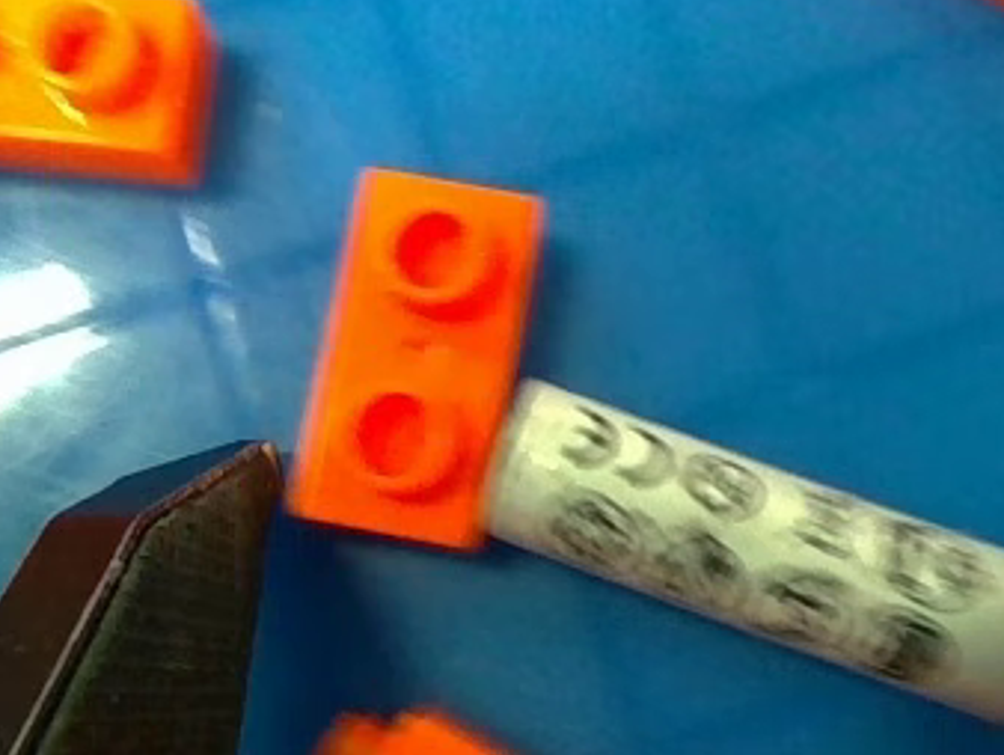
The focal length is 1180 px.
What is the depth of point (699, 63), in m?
0.114
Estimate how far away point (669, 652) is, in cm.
10.5
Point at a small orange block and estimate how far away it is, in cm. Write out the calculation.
Position in the image: (417, 355)
Edges: (379, 533), (459, 182)
Apparent size = sqrt((459 - 379)**2 + (533 - 182)**2) = 360 px
Actual size ~ 3.1 cm
Depth = focal length * actual size / apparent size = 1180 * 3.1 / 360 = 10.2 cm
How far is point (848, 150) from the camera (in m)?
0.113
